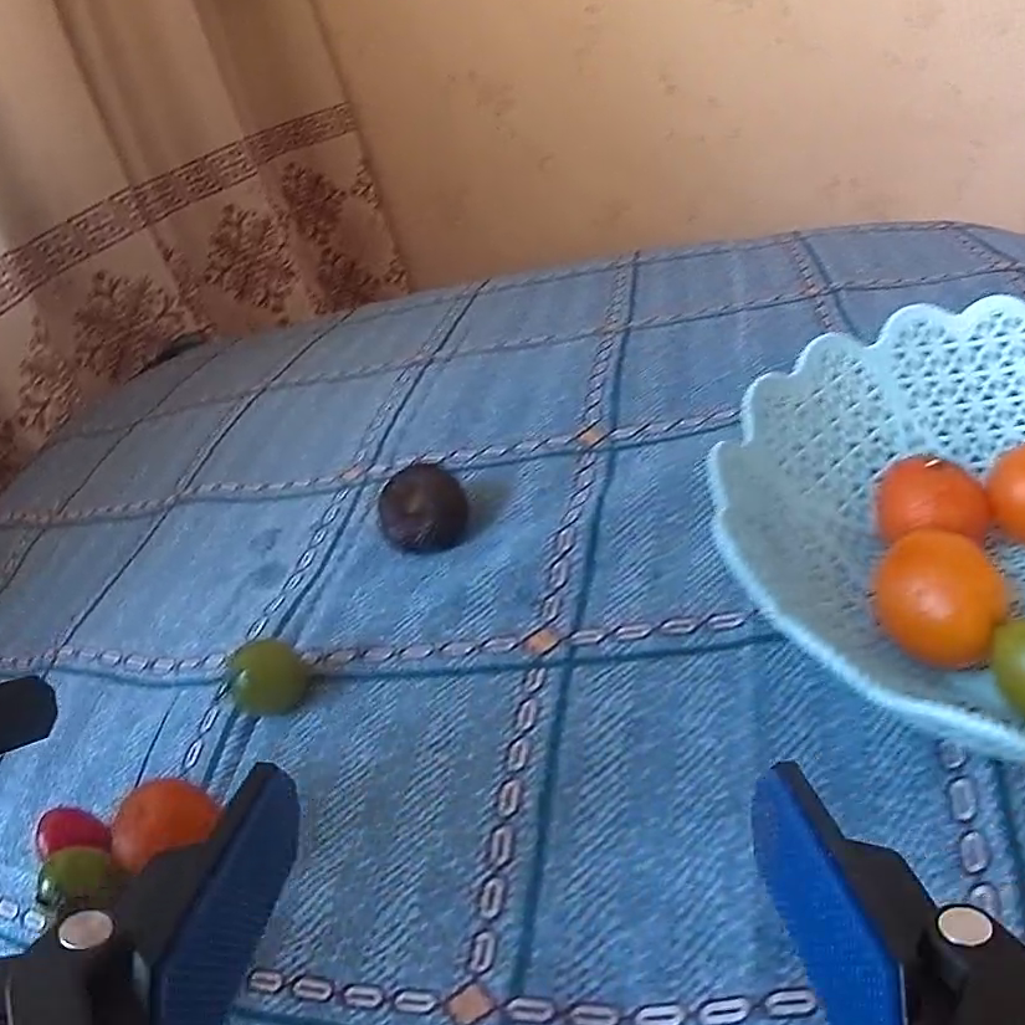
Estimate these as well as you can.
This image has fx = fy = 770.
1. How far from the camera would you say the dark purple fruit at <426, 513> is?
12.4 inches
2. Judging by the image, how wide do you think the dark purple fruit at <426, 513> is?
1.5 inches
